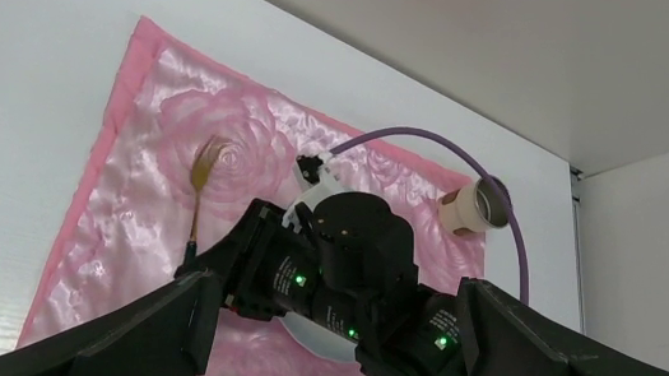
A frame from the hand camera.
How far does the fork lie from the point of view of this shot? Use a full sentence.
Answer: From the lens, the fork is about 0.556 m away.
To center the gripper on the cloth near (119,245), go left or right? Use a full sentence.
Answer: Horizontally, the cloth is offset from the gripper to the left.
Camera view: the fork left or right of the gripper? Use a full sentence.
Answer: With respect to the fingers, the fork is located on the left.
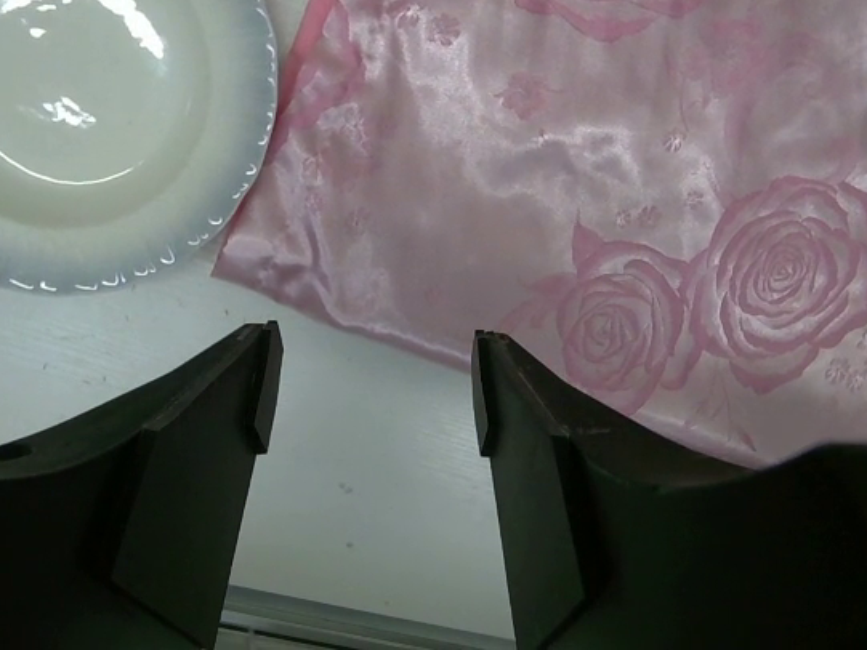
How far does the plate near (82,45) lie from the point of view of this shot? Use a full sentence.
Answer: From the lens, the plate is about 0.312 m away.
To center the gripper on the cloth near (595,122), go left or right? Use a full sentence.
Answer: Horizontally, the cloth is offset from the gripper to the right.
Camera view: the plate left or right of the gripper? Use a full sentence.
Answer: With respect to the fingers, the plate is located on the left.
